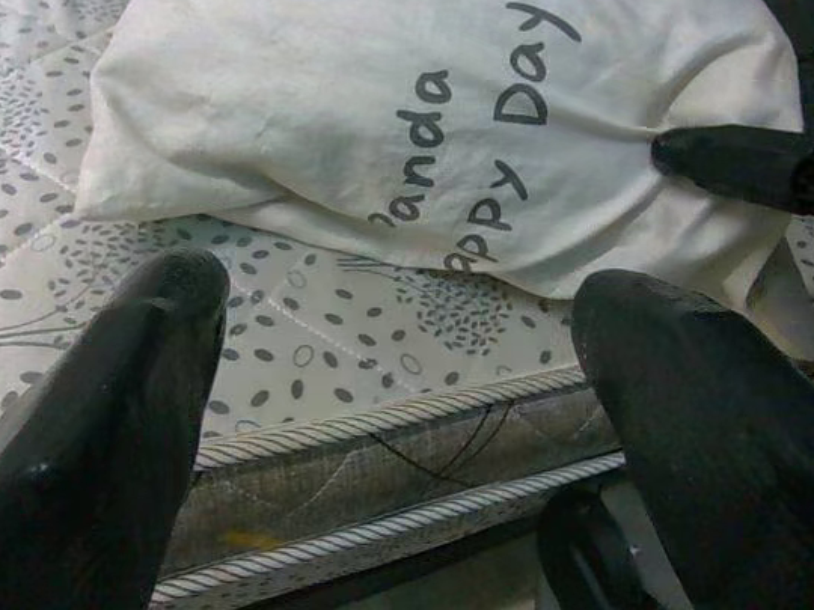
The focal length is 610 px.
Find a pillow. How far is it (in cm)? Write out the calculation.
Pixel: (409, 76)
Opposite edges: (93, 71), (798, 100)
Span in the image = sqrt((798 - 93)^2 + (100 - 71)^2) = 706 px
True span: about 31.6 cm
Depth = focal length * true span / span in the image = 610 * 31.6 / 706 = 27.3 cm
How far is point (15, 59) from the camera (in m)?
0.362
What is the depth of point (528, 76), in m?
0.265
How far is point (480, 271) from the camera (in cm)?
31.4
